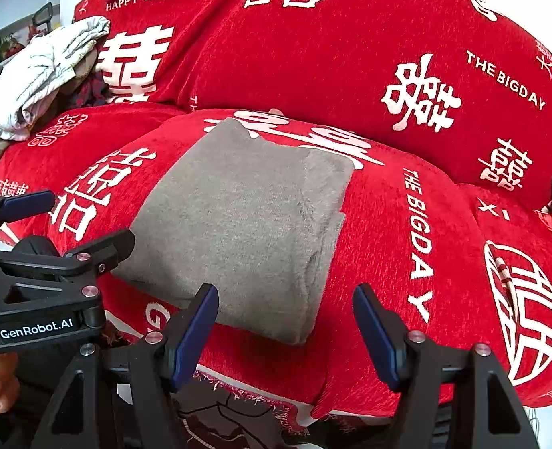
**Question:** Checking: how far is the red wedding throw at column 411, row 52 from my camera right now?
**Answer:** 397 millimetres

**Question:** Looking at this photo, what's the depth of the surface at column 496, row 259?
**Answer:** 308 millimetres

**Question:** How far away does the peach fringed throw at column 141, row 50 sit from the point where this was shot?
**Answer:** I can't spot any peach fringed throw.

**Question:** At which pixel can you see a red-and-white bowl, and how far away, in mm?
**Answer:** There isn't a red-and-white bowl in this view.

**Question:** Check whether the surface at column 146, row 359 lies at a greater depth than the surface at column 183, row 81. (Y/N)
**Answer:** N

